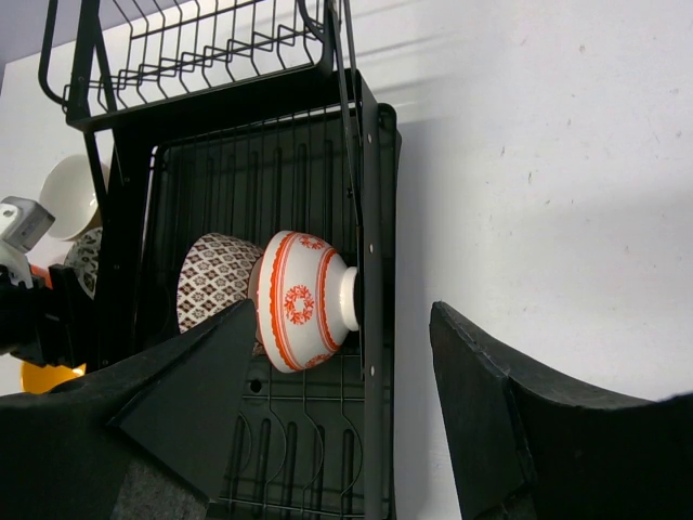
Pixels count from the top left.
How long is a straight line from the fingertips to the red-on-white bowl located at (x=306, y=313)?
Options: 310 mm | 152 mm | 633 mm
152 mm
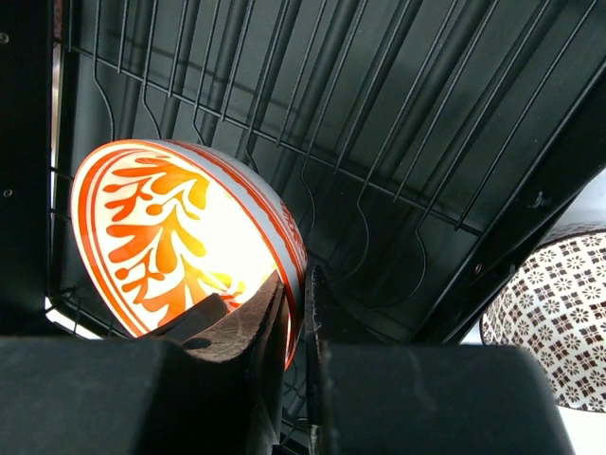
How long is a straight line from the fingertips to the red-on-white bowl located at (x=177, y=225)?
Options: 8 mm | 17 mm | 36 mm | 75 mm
75 mm
